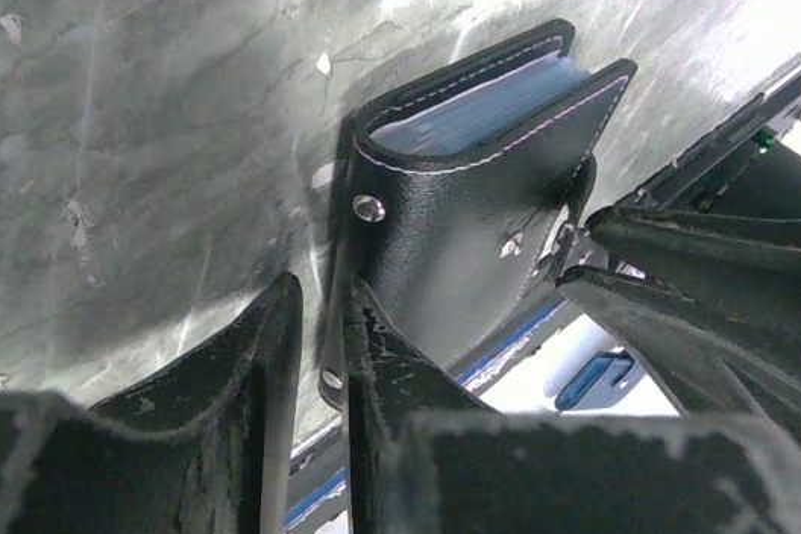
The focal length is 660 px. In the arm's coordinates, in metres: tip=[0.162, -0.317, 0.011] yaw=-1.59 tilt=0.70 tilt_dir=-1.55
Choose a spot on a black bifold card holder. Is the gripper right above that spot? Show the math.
Black bifold card holder: pixel (468, 185)
Where the gripper would land: (300, 261)
Gap right in the picture ≈ 0.025 m
Gap up in the picture ≈ 0.028 m
Picture right, in the arm's axes = (cos(yaw), sin(yaw)) = (cos(-1.59), sin(-1.59)) = (-0.019, -1.000)
Picture up, in the arm's axes = (-sin(yaw), cos(yaw)) = (1.000, -0.019)
Move = gap right × picture right + gap up × picture up = 0.025 × (-0.019, -1.000) + 0.028 × (1.000, -0.019) = (0.028, -0.026) m
Goal = tip + move = (0.162, -0.317) + (0.028, -0.026) = (0.190, -0.343) m
Distance to move = √(0.028² + (-0.026)²) = 0.038 m
Lined up (within 0.02 m)? 0.038 ≥ 0.02, so no
